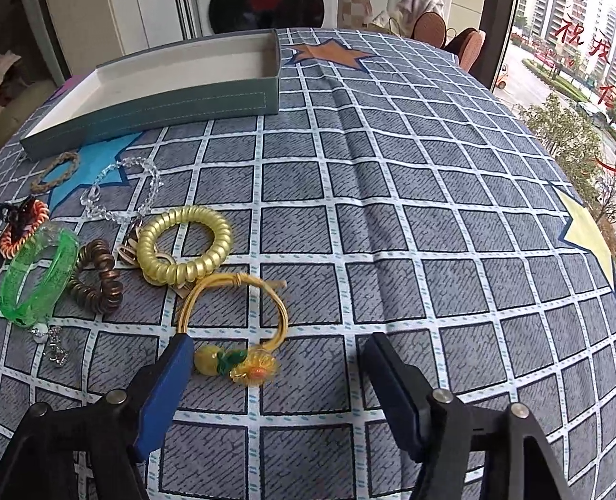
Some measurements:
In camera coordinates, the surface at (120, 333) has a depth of 120 mm.
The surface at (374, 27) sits 791 mm from the camera.
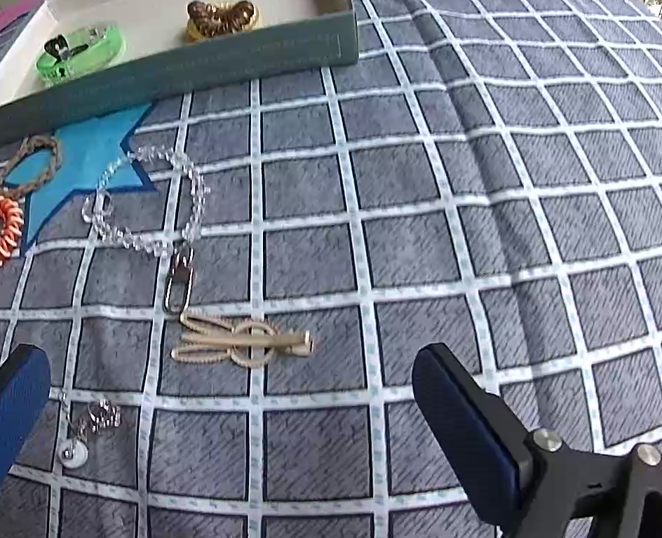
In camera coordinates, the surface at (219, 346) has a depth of 164 mm.
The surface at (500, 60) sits 231 mm from the camera.
